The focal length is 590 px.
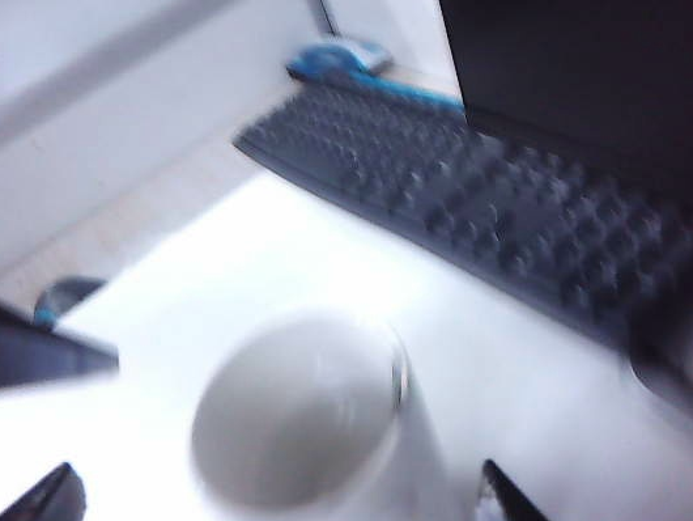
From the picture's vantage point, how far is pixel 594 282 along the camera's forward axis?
32.1cm

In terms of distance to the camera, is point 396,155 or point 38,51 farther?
point 38,51

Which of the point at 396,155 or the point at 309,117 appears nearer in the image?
the point at 396,155

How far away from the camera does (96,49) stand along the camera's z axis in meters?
0.691

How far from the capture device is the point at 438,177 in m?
0.433

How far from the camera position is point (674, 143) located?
0.810 feet

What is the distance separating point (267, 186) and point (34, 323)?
1.091ft

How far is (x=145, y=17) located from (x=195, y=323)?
1.467ft

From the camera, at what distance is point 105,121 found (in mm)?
716

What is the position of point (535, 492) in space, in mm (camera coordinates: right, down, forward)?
(88, 108, 284)

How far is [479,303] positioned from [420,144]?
0.157 meters

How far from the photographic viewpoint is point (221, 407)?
0.247 meters

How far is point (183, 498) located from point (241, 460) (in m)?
0.118

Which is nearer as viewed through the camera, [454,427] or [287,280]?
[454,427]

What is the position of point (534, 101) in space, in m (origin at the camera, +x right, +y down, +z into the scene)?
(0.096, -0.081, 0.303)

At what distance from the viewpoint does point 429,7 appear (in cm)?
62.1

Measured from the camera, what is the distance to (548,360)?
0.329m

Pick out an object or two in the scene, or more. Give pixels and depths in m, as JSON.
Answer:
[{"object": "cup", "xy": [304, 424], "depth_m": 0.268}]
